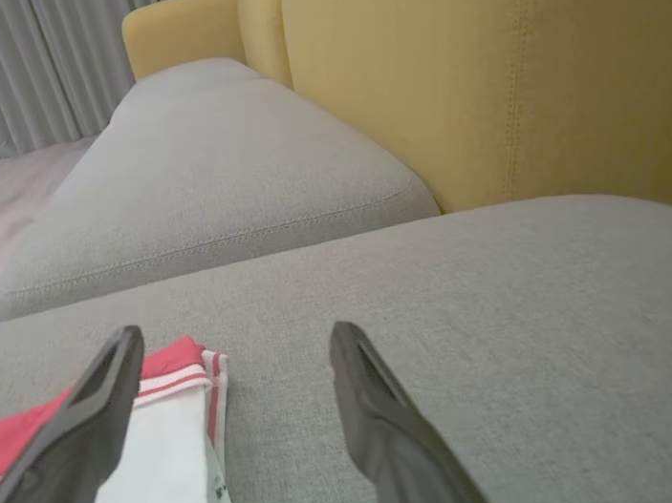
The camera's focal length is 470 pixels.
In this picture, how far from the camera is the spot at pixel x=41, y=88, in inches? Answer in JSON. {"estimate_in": 118.7}
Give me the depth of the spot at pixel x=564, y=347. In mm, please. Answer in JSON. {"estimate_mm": 245}
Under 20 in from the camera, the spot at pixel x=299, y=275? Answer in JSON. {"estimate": true}
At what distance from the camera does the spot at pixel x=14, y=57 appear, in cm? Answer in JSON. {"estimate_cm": 288.9}
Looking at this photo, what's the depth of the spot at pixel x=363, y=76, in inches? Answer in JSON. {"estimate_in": 32.2}
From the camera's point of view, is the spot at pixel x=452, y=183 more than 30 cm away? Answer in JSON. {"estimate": true}
